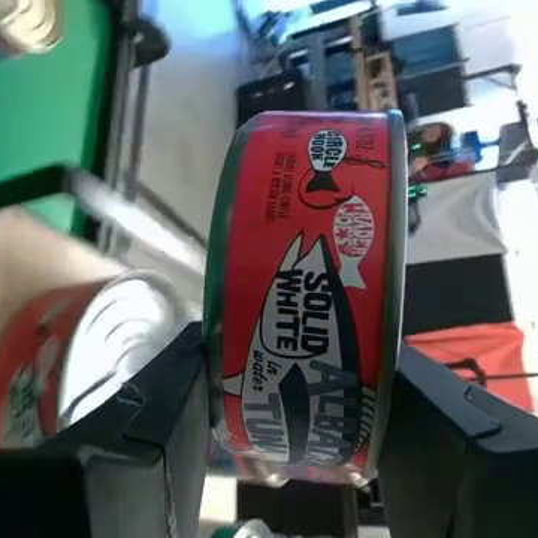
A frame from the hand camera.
how long is the can at (310, 218)
No need to be exact.
Probably 3 inches.
